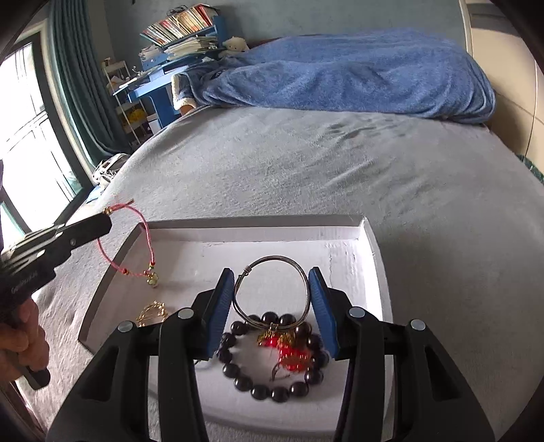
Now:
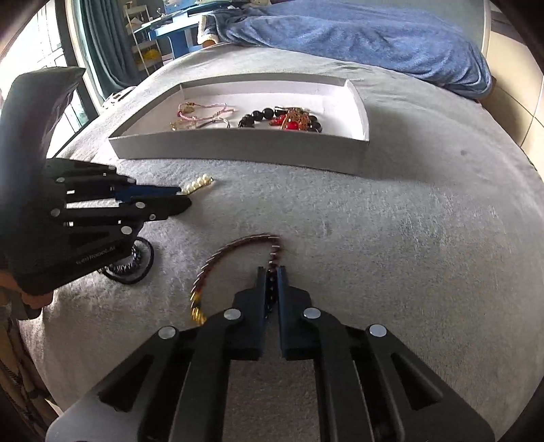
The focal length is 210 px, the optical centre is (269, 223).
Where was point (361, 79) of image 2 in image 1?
[371, 161]
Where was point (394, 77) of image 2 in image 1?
[401, 132]
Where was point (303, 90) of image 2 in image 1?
[301, 237]
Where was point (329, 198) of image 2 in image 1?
out of view
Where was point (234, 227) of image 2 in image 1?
out of view
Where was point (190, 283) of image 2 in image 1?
out of view
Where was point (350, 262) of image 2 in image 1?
out of view
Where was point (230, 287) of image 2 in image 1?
out of view
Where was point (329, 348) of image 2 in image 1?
on the gripper
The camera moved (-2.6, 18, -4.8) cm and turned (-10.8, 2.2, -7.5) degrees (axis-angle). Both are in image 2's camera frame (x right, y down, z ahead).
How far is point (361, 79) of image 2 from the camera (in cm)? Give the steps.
In image 1: (371, 161)
Lens distortion: too large to triangulate
Depth ≈ 36.3 cm
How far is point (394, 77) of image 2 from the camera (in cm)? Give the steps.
In image 1: (401, 132)
Lens distortion: too large to triangulate
Depth ≈ 43.3 cm
